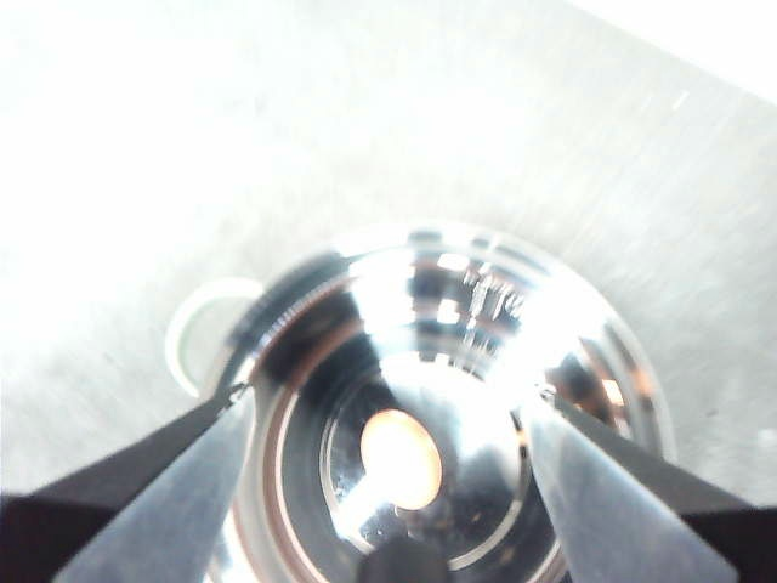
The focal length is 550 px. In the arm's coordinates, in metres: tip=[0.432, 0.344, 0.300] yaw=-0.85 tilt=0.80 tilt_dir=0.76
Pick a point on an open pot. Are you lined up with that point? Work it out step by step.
Open pot: at (449, 402)
Going straight down, the gripper lands at: (407, 484)
Error right in the image ≈ 0.029 m
Error up in the image ≈ 0.052 m
Image right, in the arm's axes = (cos(yaw), sin(yaw)) = (cos(-0.85), sin(-0.85)) = (0.660, -0.751)
Image up, in the arm's axes = (-sin(yaw), cos(yaw)) = (0.751, 0.660)
Move = error right × image right + error up × image up = 0.029 × (0.660, -0.751) + 0.052 × (0.751, 0.660) = (0.058, 0.013) m
Goal = tip + move = (0.432, 0.344) + (0.058, 0.013) = (0.490, 0.357) m
Length of the move = √(0.058² + 0.013²) = 0.059 m
Lined up (within 0.02 m)? 0.059 ≥ 0.02, so no
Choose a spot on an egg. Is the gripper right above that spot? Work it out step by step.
Egg: at (401, 457)
Going straight down, the gripper lands at: (407, 484)
Error right in the image ≈ -0.004 m
Error up in the image ≈ 0.017 m
Image right, in the arm's axes = (cos(yaw), sin(yaw)) = (cos(-0.85), sin(-0.85)) = (0.660, -0.751)
Image up, in the arm's axes = (-sin(yaw), cos(yaw)) = (0.751, 0.660)
Move = error right × image right + error up × image up = -0.004 × (0.660, -0.751) + 0.017 × (0.751, 0.660) = (0.010, 0.014) m
Goal = tip + move = (0.432, 0.344) + (0.010, 0.014) = (0.442, 0.358) m
Length of the move = √(0.010² + 0.014²) = 0.017 m
Lined up (within 0.02 m)? 0.017 < 0.02, so yes
